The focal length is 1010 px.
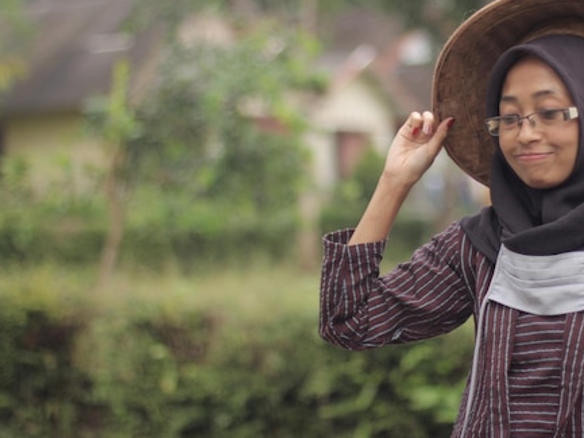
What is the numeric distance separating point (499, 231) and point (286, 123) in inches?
283

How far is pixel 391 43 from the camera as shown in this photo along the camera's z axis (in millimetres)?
30890

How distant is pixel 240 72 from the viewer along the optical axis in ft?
28.7

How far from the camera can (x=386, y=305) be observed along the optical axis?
215 centimetres

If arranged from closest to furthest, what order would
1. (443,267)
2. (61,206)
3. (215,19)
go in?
(443,267) < (61,206) < (215,19)

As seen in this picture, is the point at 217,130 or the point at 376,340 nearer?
the point at 376,340

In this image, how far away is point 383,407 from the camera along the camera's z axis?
526cm

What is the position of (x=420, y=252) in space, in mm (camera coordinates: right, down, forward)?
(279, 73, 2199)

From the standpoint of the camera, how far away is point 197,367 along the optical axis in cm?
586

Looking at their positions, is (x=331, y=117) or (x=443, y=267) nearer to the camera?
(x=443, y=267)

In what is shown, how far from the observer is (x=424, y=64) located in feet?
92.7

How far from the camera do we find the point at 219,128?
8.72m

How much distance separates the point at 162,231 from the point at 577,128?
28.5 ft

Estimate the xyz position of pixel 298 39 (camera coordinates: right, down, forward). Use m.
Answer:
(0.07, -1.78, 10.03)

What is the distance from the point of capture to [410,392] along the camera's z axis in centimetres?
510

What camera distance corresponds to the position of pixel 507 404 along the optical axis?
1.91 meters

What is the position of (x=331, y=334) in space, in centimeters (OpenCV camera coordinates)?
(8, 25, 218)

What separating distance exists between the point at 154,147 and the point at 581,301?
273 inches

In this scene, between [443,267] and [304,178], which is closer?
[443,267]

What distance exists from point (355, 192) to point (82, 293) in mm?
6282

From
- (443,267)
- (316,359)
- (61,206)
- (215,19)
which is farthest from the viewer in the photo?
(215,19)

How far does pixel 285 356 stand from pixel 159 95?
12.2 ft

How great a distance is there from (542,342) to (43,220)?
8.04 meters
